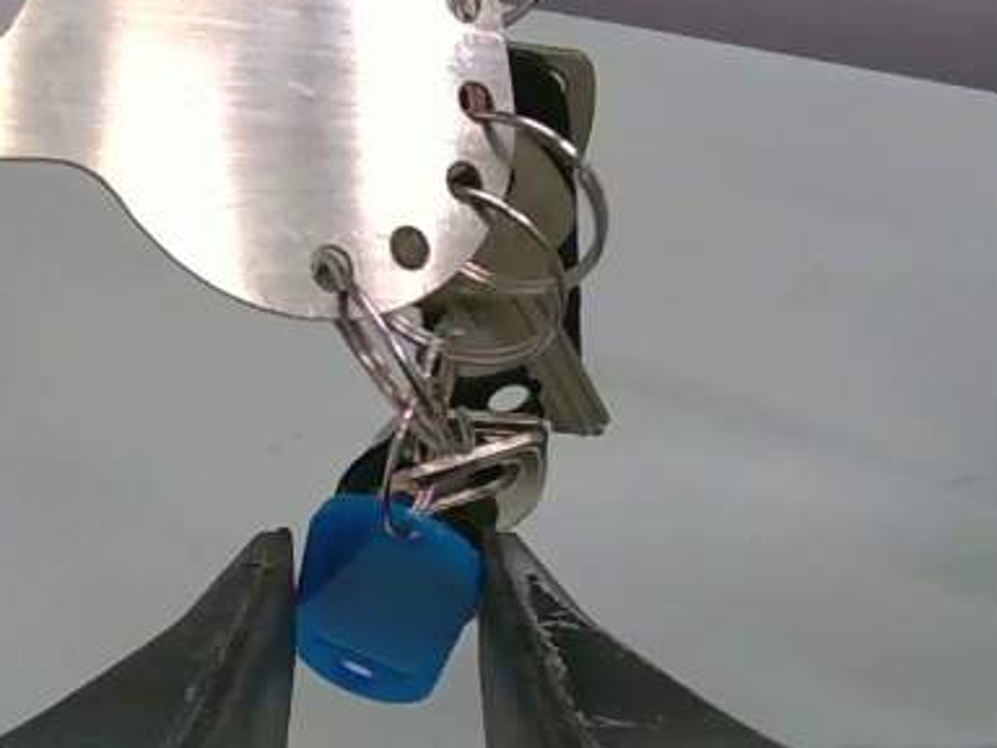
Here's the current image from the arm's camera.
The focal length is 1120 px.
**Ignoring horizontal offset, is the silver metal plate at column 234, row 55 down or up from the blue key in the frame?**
up

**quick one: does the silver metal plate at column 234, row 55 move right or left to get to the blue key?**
right

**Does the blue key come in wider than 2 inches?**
no

